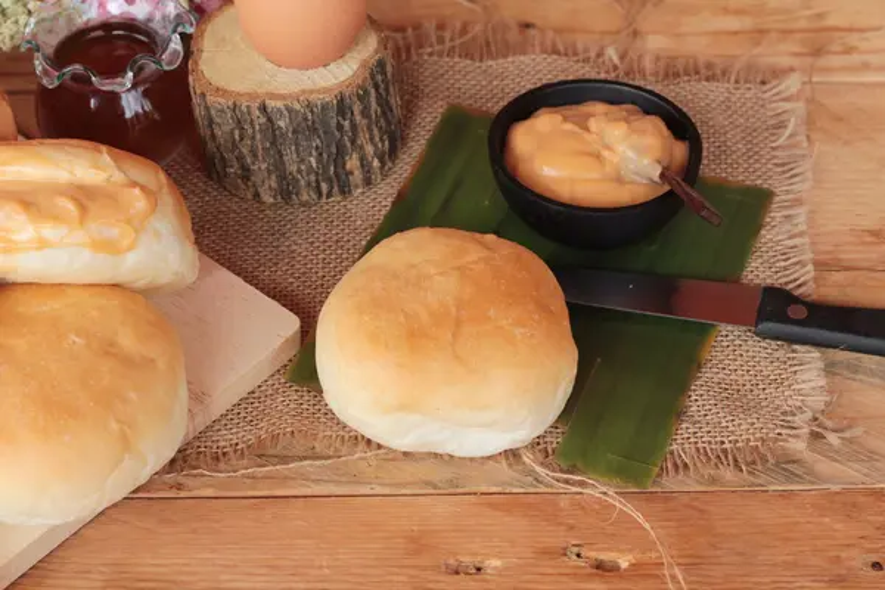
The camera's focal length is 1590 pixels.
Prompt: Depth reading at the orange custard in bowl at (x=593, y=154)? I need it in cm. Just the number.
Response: 58.2

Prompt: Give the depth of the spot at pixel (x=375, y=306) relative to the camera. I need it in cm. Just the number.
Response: 53.7

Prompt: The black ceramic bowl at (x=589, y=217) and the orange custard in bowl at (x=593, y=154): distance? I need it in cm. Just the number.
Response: 2.4

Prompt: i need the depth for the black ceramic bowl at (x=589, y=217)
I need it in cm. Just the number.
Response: 57.8

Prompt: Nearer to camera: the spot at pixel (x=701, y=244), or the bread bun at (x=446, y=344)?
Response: bread bun at (x=446, y=344)

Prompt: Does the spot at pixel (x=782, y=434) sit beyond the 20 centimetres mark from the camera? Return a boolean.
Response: true

